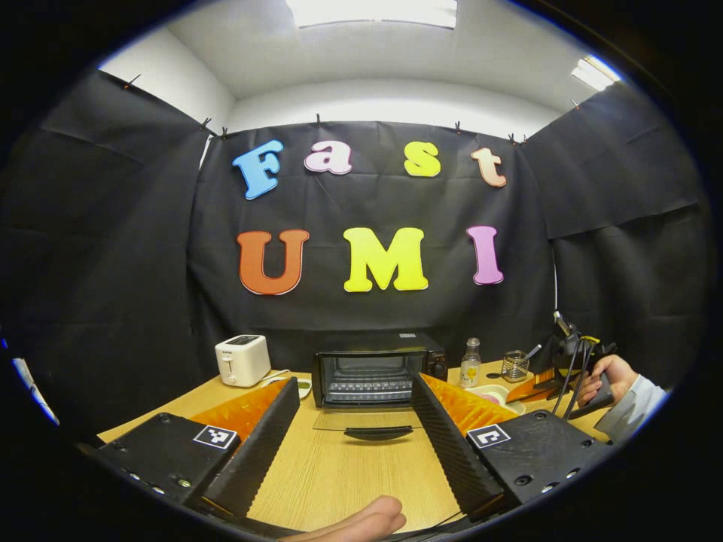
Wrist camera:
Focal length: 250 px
Is the camera more than 200 millimetres away from the white toaster @ (242, 359)? Yes or no? Yes.
Is pixel (361, 276) more remote from the camera than the black electric oven @ (372, 370)? Yes or no? Yes.
In this picture, how far from the camera is pixel (393, 369)? I need it in millimetres. About 693 millimetres.
Tell me: pixel (312, 220) or pixel (235, 126), which is nearer the camera? Pixel (312, 220).
Tell me if pixel (337, 443) is farther away than pixel (298, 263). Yes or no? No.
Kindly provide the distance between the white toaster @ (242, 359) and the black electric oven @ (372, 370). I need it in millimetres. About 396 millimetres.
Distance of pixel (259, 153) from the lens? I need it in millimetres. About 915 millimetres.
